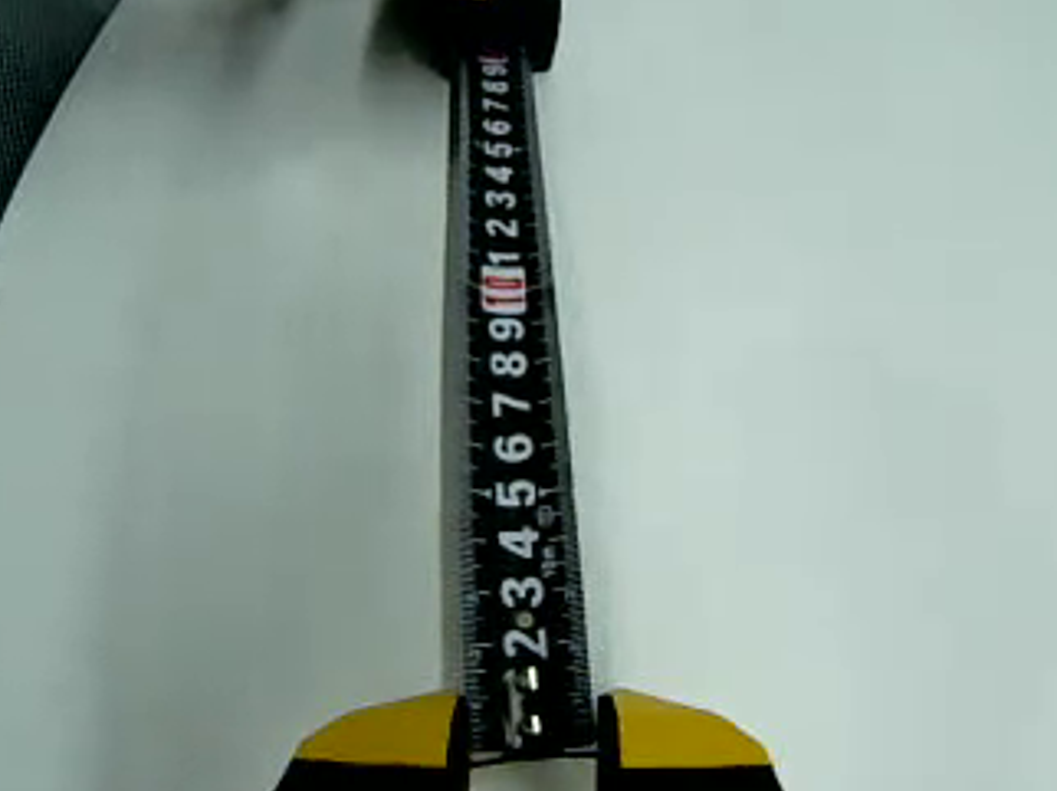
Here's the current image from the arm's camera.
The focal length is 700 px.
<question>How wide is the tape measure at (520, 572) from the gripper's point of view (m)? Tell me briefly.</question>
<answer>In reality, the tape measure at (520, 572) is 0.020 meters wide.</answer>
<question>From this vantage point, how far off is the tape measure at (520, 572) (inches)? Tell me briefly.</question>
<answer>Seen from the camera, the tape measure at (520, 572) lies at a depth of 4.7 inches.</answer>
